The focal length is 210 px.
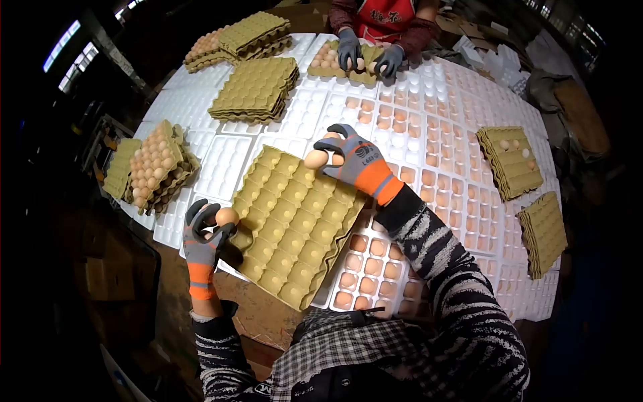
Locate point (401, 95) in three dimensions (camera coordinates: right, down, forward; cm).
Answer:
(29.0, -41.8, 72.9)

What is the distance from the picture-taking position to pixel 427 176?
637 millimetres

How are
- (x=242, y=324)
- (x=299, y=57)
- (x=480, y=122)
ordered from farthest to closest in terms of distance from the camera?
(x=242, y=324) > (x=299, y=57) > (x=480, y=122)

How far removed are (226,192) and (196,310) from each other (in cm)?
43.4

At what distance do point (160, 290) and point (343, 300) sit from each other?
183.6 centimetres

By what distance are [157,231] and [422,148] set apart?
1.056 metres

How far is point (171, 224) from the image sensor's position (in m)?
0.609

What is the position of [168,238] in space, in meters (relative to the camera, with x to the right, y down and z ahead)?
(-0.627, 0.155, 0.603)

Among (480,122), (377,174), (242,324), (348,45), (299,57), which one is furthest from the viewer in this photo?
(242,324)

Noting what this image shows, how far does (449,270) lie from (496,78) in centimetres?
190.7

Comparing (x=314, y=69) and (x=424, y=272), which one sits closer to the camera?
(x=424, y=272)

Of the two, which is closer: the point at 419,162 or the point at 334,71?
the point at 419,162

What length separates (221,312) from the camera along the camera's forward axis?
1.021 feet

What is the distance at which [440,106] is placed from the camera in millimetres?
714

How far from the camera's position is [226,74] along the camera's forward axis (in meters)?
0.796

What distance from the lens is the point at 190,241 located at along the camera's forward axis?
294 mm

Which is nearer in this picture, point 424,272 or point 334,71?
point 424,272

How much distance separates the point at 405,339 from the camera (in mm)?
248

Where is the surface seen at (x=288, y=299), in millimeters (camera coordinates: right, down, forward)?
(-87, 213, 389)

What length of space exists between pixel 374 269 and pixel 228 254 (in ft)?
1.351

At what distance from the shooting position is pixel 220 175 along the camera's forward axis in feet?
2.138

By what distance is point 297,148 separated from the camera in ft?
2.185

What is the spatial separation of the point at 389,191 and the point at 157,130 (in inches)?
33.10
